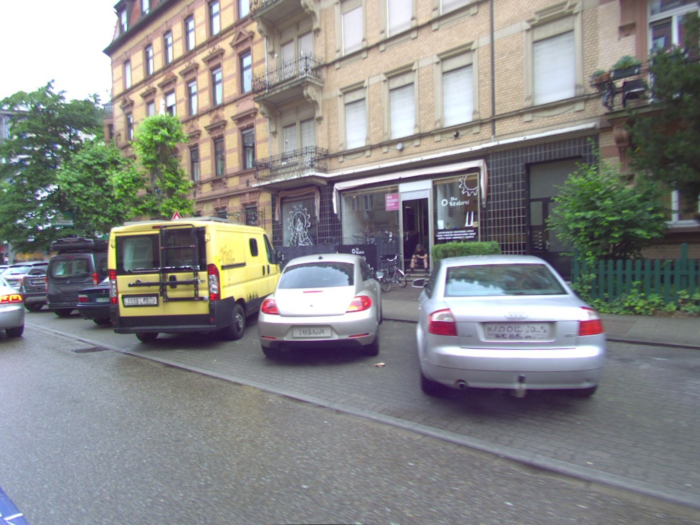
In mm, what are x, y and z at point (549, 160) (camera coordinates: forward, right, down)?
(12649, 5597, -2805)

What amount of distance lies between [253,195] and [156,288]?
14239 mm

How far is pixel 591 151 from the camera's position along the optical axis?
1208 cm

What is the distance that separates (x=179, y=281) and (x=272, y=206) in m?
13.0

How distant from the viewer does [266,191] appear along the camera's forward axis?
19.1 m

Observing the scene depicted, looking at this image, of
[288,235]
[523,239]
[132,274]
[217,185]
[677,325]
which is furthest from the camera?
[217,185]

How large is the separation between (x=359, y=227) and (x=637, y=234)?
11020 mm

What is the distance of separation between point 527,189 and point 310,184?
26.6 feet

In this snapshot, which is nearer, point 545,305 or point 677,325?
point 545,305

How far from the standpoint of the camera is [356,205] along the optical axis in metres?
18.2

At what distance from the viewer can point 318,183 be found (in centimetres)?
1736

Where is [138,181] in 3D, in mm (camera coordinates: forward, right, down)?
(19465, -9693, -3597)

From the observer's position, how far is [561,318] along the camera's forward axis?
3.80 metres

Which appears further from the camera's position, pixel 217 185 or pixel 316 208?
pixel 217 185

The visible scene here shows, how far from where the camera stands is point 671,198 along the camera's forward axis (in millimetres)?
11437

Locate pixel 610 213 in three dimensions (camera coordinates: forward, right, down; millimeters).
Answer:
(8711, 4994, -909)

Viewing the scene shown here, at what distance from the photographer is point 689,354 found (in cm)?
591

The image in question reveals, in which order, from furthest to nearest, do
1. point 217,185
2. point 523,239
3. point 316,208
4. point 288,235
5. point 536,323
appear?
point 217,185 > point 288,235 > point 316,208 > point 523,239 > point 536,323

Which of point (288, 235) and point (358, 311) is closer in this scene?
point (358, 311)

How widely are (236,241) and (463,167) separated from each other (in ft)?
28.7

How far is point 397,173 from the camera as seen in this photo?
51.6 ft

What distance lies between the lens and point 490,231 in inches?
540

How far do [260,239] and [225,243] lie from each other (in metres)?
2.09
